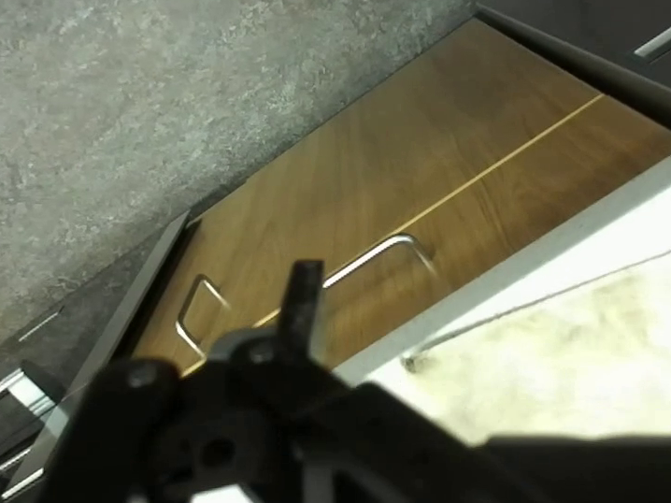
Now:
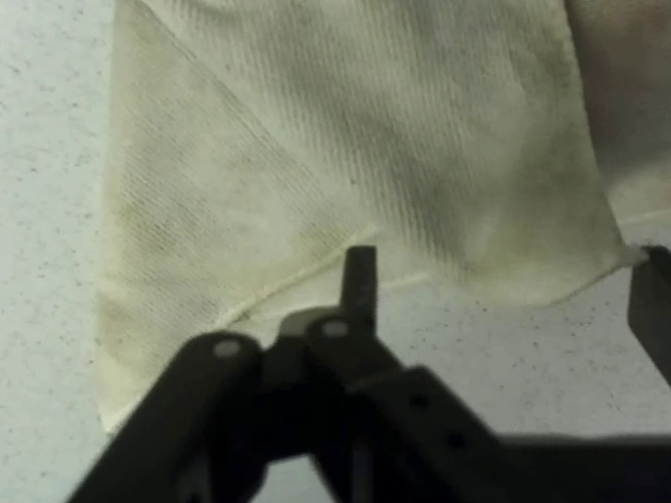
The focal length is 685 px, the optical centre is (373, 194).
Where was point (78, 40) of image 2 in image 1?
hidden
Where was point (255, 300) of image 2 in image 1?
out of view
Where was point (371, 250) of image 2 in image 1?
on the gripper
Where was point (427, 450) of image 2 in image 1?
on the gripper
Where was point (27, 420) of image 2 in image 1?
out of view
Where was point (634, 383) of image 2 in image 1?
out of view
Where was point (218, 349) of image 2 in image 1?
on the gripper
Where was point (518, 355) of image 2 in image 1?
out of view
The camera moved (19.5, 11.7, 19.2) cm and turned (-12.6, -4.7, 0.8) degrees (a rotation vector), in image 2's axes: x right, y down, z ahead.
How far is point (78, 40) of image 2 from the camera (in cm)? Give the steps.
Match in image 1: hidden, so can't triangulate
Estimated depth: about 22.3 cm
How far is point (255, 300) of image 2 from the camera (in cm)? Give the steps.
Match in image 1: out of view, so can't triangulate
Estimated depth: about 25.7 cm
